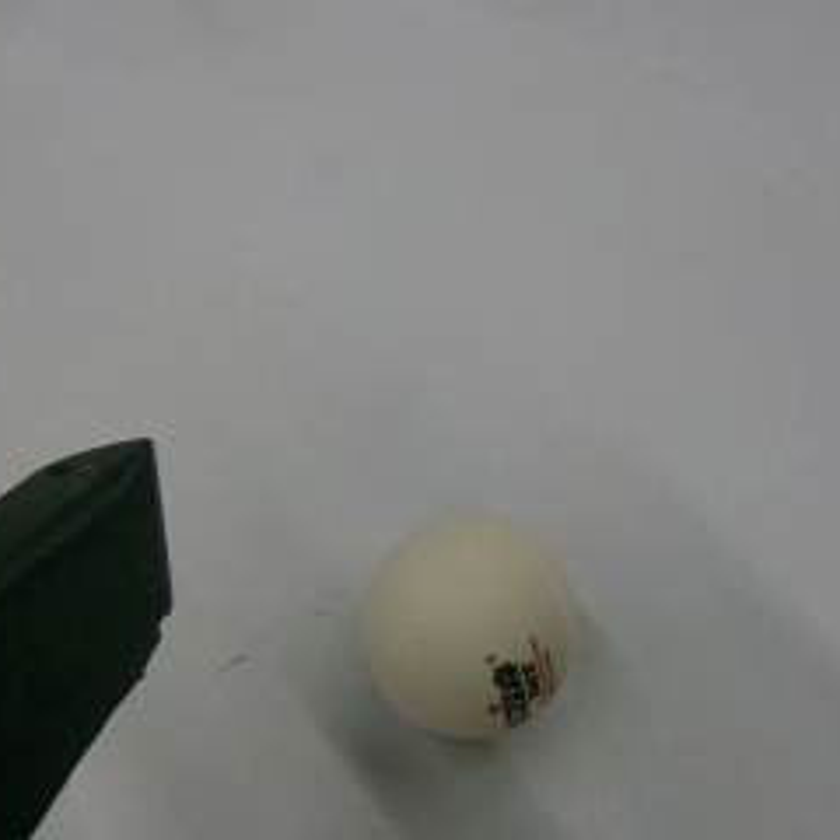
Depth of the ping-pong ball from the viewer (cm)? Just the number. 12.6
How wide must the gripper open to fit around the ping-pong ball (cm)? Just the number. 3.8
